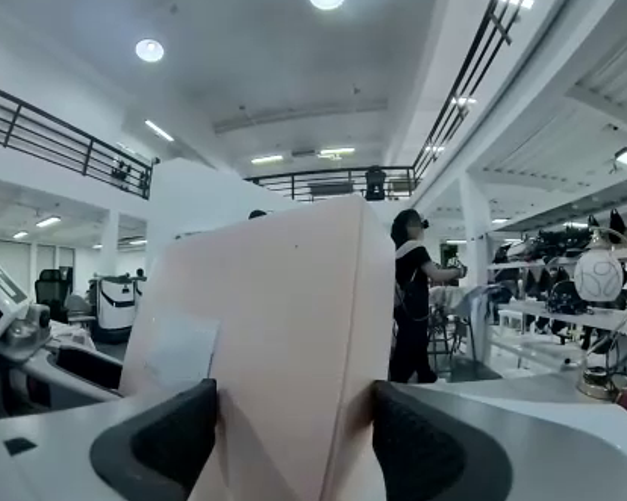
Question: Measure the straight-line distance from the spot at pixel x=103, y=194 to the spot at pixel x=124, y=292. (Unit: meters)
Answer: About 1.927 meters

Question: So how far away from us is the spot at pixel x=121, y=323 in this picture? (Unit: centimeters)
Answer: About 271.8 centimeters

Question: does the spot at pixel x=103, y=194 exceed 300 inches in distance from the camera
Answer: No

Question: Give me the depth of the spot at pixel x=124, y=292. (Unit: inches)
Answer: About 113.9 inches

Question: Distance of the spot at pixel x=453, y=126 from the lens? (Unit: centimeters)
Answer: About 314.1 centimeters

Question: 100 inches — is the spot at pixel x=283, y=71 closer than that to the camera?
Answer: No

